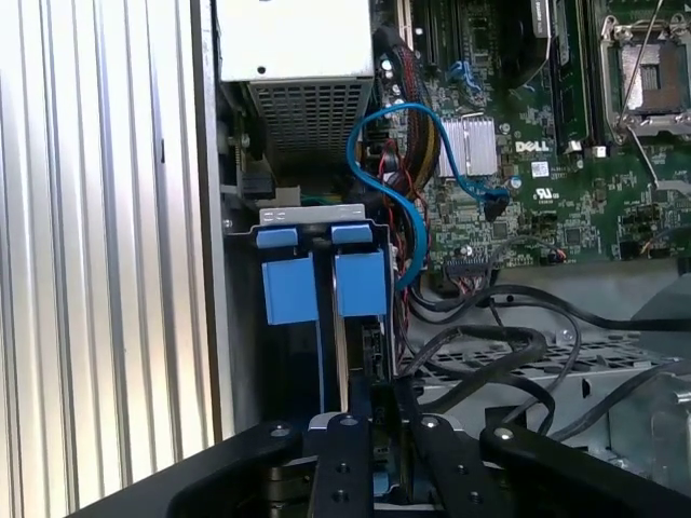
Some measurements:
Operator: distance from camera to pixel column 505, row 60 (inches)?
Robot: 11.9 inches.
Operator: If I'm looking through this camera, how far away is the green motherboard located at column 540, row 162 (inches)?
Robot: 12.8 inches.
